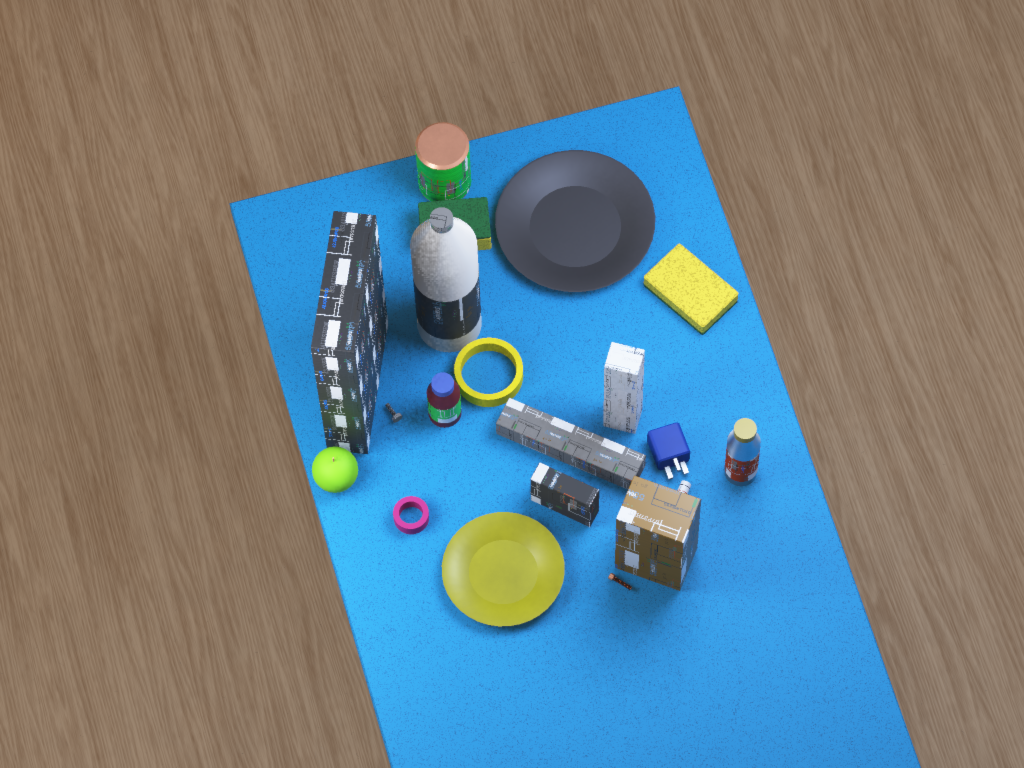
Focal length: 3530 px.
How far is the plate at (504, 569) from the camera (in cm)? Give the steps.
Physical size ≈ 16.1 cm
Opposite edges: (442, 569), (564, 569)
Apparent size = 564 − 442 = 122 px
Distance = focal length × physical size ÷ apparent size = 3530 × 16.1 ÷ 122 = 465.8 cm
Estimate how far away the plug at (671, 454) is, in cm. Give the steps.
Physical size ≈ 6.3 cm
Opposite edges: (661, 427), (678, 471)
Apparent size = √((678 − 661)² + (471 − 427)²) = 47 px
Distance = focal length × physical size ÷ apparent size = 3530 × 6.3 ÷ 47 = 473.2 cm
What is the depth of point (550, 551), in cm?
466.5
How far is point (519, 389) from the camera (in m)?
4.78
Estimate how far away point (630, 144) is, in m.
4.94
